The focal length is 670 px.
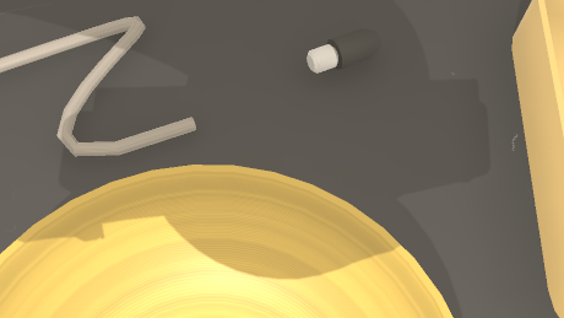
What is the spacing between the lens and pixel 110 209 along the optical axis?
0.262 m

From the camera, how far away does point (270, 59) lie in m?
0.358

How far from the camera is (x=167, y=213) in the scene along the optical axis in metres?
0.273

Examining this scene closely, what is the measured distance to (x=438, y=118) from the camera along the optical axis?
0.345 meters

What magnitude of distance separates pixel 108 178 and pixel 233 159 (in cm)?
6.0

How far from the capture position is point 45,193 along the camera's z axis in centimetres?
30.9

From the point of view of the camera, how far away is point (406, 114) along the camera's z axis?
1.130 ft

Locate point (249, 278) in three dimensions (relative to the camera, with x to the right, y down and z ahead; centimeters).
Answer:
(-1.4, 5.0, 28.2)

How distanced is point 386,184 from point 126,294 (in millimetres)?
131

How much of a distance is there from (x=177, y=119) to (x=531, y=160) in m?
0.175

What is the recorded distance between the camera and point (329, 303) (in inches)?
10.78

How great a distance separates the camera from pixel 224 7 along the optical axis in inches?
14.76

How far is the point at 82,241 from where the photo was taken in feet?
0.859

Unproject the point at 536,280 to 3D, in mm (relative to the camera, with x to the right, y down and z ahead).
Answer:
(114, 54, 302)

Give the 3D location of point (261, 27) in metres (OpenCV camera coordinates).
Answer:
(-0.011, -0.072, 0.369)

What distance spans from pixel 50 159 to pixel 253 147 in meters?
0.096
